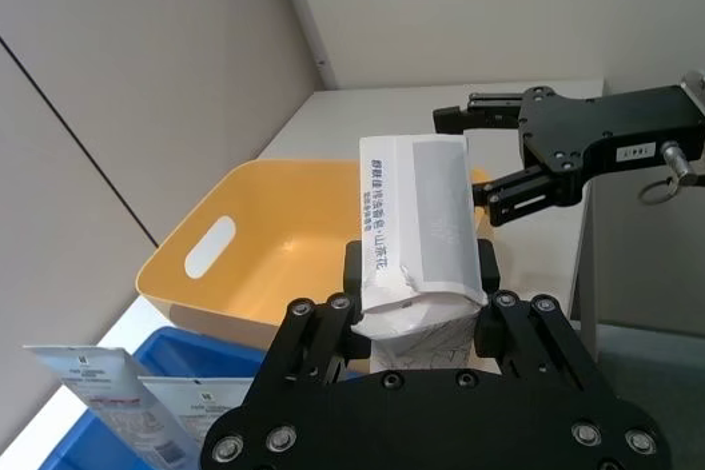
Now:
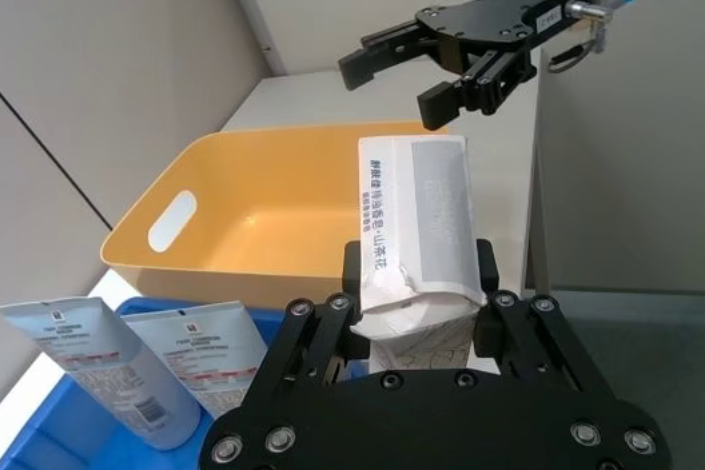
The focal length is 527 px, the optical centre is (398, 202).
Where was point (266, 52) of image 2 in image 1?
[319, 66]
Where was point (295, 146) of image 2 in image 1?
[337, 180]
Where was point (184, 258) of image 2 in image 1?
[219, 285]
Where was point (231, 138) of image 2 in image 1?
[273, 166]
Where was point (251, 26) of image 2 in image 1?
[307, 38]
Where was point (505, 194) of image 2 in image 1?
[553, 242]
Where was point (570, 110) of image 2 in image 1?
hidden
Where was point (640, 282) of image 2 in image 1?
[696, 324]
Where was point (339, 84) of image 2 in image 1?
[391, 103]
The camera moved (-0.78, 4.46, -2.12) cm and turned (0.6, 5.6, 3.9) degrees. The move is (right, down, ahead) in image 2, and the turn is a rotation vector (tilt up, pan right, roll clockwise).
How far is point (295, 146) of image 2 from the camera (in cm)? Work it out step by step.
In image 1: (337, 180)
Lens distortion: small
Corrected for the turn = (337, 180) rotated by (-0.6, -5.6, -3.9) degrees = (283, 191)
Disparity in y = 191 - 146 = 45 px
Pixels from centre = 191 - 202 = -11 px
Depth = (focal length × move down - pixels from centre × move ahead) / disparity = (527 × 4.46 - (-11) × (-2.12)) / 45 = (2350.42 - 23.32) / 45 = 2327.1 / 45 = 51.7 cm
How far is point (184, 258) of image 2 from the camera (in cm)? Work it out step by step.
In image 1: (219, 285)
Lens distortion: small
Corrected for the turn = (219, 285) rotated by (-0.6, -5.6, -3.9) degrees = (166, 308)
Disparity in y = 308 - 258 = 50 px
Pixels from centre = 308 - 202 = 106 px
Depth = (focal length × move down - pixels from centre × move ahead) / disparity = (527 × 4.46 - 106 × (-2.12)) / 50 = (2350.42 - (-224.72)) / 50 = 2575.14 / 50 = 51.5 cm
